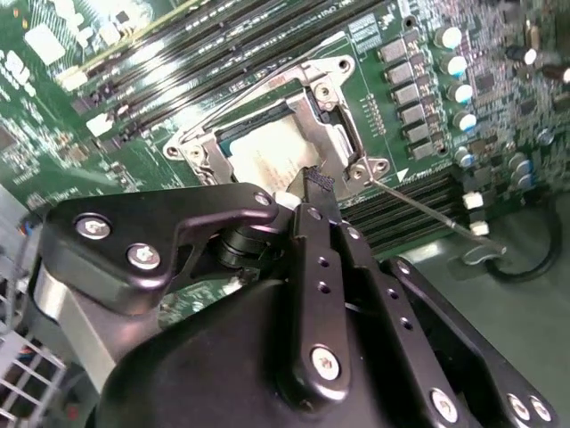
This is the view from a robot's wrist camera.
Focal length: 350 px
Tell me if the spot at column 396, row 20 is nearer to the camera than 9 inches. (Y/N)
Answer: Y
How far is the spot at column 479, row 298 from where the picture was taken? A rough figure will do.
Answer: Roughly 7 inches
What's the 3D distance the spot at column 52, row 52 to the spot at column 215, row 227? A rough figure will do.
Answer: Roughly 5 inches
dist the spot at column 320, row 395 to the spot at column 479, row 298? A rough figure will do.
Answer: Roughly 6 inches
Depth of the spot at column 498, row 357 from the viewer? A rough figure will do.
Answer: Roughly 4 inches
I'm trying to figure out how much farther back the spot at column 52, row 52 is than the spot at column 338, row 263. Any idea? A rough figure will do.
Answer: Roughly 2 inches
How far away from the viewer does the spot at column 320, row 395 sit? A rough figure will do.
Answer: Roughly 2 inches
